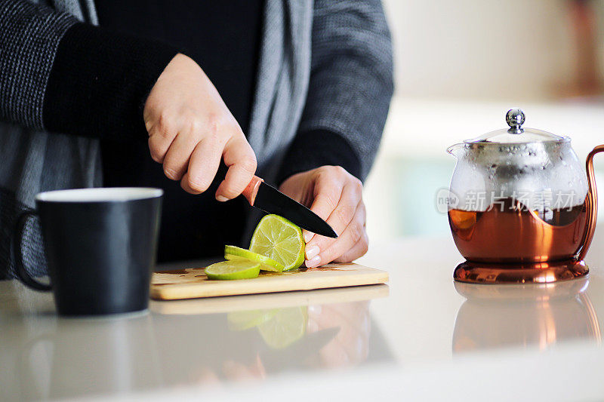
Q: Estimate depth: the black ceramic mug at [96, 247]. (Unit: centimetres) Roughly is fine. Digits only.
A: 71
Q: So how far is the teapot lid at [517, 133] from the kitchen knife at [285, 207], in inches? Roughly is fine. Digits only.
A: 8
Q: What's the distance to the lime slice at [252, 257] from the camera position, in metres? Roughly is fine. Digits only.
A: 0.86
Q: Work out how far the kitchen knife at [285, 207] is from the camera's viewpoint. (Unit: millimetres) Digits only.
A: 901
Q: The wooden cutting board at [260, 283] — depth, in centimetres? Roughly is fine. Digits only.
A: 82
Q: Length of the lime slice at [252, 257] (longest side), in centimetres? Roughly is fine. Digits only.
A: 5
